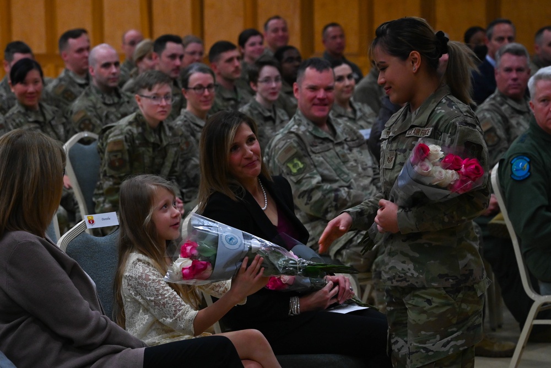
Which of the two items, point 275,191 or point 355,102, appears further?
point 355,102

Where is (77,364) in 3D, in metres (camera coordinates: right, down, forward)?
(-0.47, 0.43, 3.32)

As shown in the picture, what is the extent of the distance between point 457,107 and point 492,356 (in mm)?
3227

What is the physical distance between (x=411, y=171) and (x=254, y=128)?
1.50 metres

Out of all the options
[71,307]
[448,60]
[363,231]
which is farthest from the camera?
[363,231]

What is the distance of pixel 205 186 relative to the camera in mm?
4838

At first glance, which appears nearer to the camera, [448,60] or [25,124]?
[448,60]

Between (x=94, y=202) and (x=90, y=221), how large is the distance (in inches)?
121

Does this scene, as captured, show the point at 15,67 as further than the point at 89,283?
Yes

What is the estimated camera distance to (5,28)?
17775mm

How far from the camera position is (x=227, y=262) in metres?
3.80

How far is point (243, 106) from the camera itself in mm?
10776

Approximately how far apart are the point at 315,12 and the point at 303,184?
10.2 m

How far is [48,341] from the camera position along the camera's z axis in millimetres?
3312

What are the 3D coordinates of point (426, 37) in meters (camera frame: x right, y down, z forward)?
(0.43, -0.42, 4.00)

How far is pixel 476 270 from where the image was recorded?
4042 millimetres

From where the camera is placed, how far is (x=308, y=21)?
16.7m

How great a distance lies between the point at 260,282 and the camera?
396 centimetres

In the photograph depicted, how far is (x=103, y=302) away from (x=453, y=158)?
4.73 feet

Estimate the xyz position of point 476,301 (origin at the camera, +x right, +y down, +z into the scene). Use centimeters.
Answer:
(59, 34, 409)

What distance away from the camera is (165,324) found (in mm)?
4106

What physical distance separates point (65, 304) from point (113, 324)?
0.28 m

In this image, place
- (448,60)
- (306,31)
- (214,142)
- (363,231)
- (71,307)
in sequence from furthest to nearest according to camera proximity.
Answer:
(306,31) > (363,231) > (214,142) > (448,60) > (71,307)
